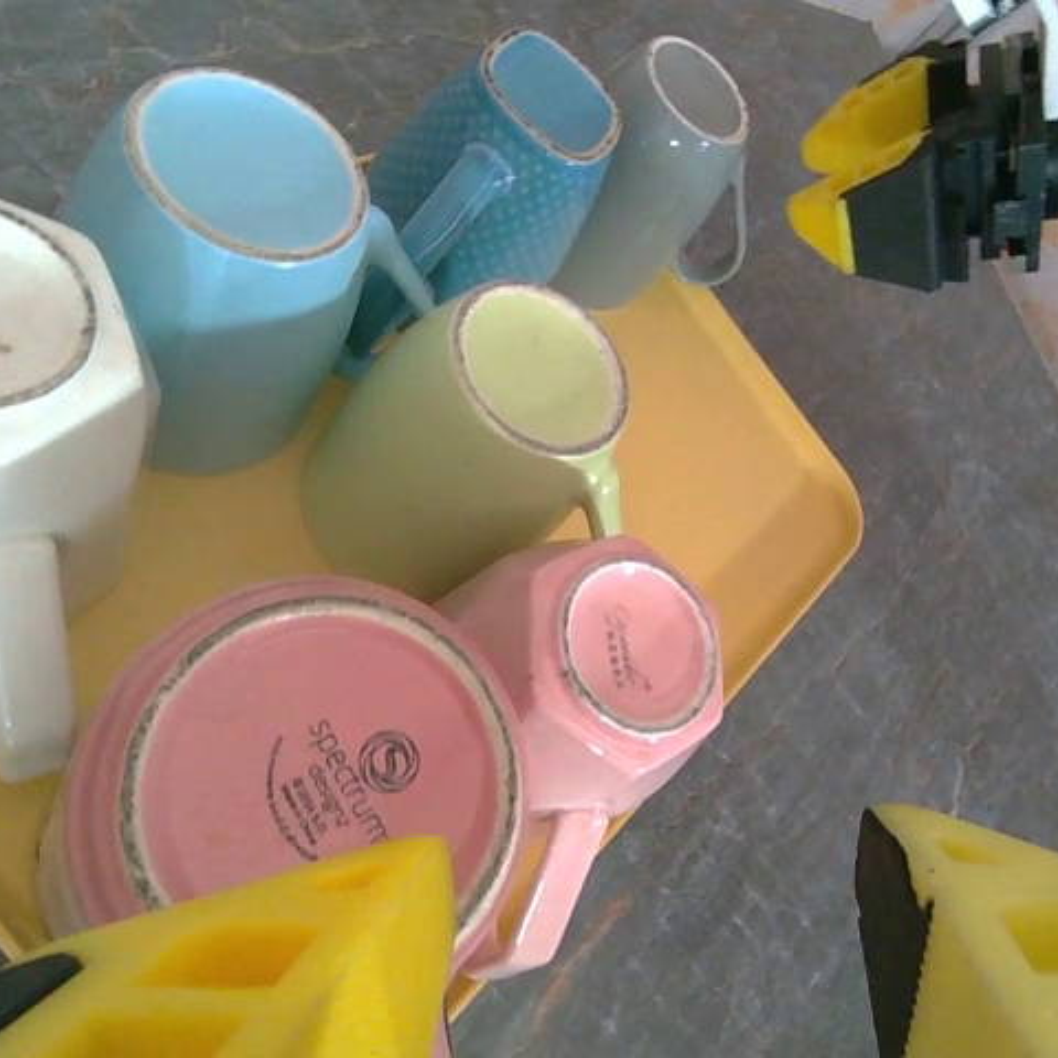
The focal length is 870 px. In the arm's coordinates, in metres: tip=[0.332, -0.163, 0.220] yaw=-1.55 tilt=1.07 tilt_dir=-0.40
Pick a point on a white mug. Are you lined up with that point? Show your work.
White mug: at (25, 373)
Where the gripper would land if lowered vertically: (232, 929)
Offset right in the image: about -0.079 m
Offset up in the image: about 0.090 m
Image right, in the arm's axes = (cos(yaw), sin(yaw)) = (cos(-1.55), sin(-1.55)) = (0.021, -1.000)
Image up, in the arm's axes = (-sin(yaw), cos(yaw)) = (1.000, 0.021)
Move = offset right * image right + offset up * image up = -0.079 * (0.021, -1.000) + 0.090 * (1.000, 0.021) = (0.088, 0.081) m
New position = tip + move = (0.332, -0.163) + (0.088, 0.081) = (0.420, -0.082) m
Length of the move = sqrt(0.088^2 + 0.081^2) = 0.120 m
Lined up (within 0.02 m)? 0.120 >= 0.02, so no
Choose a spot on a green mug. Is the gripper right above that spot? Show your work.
Green mug: at (466, 428)
Where the gripper would land if lowered vertically: (232, 929)
Offset right in the image: about 0.014 m
Offset up in the image: about 0.120 m
Image right, in the arm's axes = (cos(yaw), sin(yaw)) = (cos(-1.55), sin(-1.55)) = (0.021, -1.000)
Image up, in the arm's axes = (-sin(yaw), cos(yaw)) = (1.000, 0.021)
Move = offset right * image right + offset up * image up = 0.014 * (0.021, -1.000) + 0.120 * (1.000, 0.021) = (0.120, -0.011) m
New position = tip + move = (0.332, -0.163) + (0.120, -0.011) = (0.452, -0.174) m
Length of the move = sqrt(0.120^2 + (-0.011)^2) = 0.121 m
Lined up (within 0.02 m)? 0.121 >= 0.02, so no
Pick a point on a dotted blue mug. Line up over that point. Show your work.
Dotted blue mug: at (499, 142)
Where the gripper would land if lowered vertically: (232, 929)
Offset right in the image: about 0.013 m
Offset up in the image: about 0.229 m
Image right, in the arm's axes = (cos(yaw), sin(yaw)) = (cos(-1.55), sin(-1.55)) = (0.021, -1.000)
Image up, in the arm's axes = (-sin(yaw), cos(yaw)) = (1.000, 0.021)
Move = offset right * image right + offset up * image up = 0.013 * (0.021, -1.000) + 0.229 * (1.000, 0.021) = (0.229, -0.008) m
New position = tip + move = (0.332, -0.163) + (0.229, -0.008) = (0.561, -0.171) m
Length of the move = sqrt(0.229^2 + (-0.008)^2) = 0.229 m
Lined up to begin with (within 0.02 m)? 0.229 >= 0.02, so no
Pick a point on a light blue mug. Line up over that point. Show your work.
Light blue mug: at (225, 243)
Where the gripper would land if lowered vertically: (232, 929)
Offset right in the image: about -0.053 m
Offset up in the image: about 0.143 m
Image right, in the arm's axes = (cos(yaw), sin(yaw)) = (cos(-1.55), sin(-1.55)) = (0.021, -1.000)
Image up, in the arm's axes = (-sin(yaw), cos(yaw)) = (1.000, 0.021)
Move = offset right * image right + offset up * image up = -0.053 * (0.021, -1.000) + 0.143 * (1.000, 0.021) = (0.142, 0.056) m
New position = tip + move = (0.332, -0.163) + (0.142, 0.056) = (0.474, -0.107) m
Length of the move = sqrt(0.142^2 + 0.056^2) = 0.153 m
Lined up to begin with (within 0.02 m)? 0.153 >= 0.02, so no
